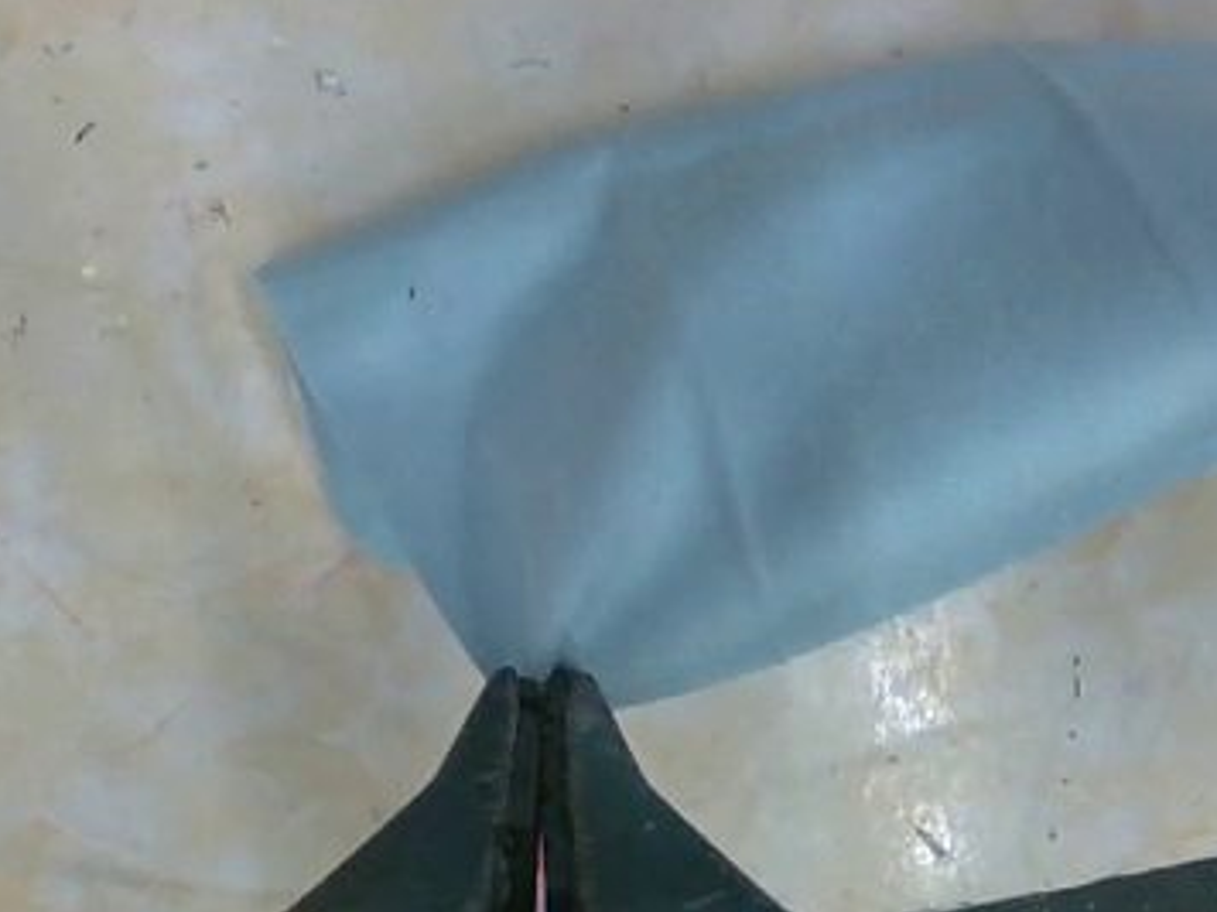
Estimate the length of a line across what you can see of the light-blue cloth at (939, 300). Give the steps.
Real span ≈ 5.9 cm
Edge pixels: (864, 75), (1024, 555)
Span in pixels = √((1024 - 864)² + (555 - 75)²) = 506 px
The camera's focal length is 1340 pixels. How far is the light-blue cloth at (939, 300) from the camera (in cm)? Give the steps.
Depth = focal length × real span / span in pixels = 1340 × 5.9 / 506 = 15.6 cm
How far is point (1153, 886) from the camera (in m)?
0.210
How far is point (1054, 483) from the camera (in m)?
0.139
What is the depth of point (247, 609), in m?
0.186
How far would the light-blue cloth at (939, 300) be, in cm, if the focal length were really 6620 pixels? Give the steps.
Depth = focal length × real span / span in pixels = 6620 × 5.9 / 506 = 77.2 cm
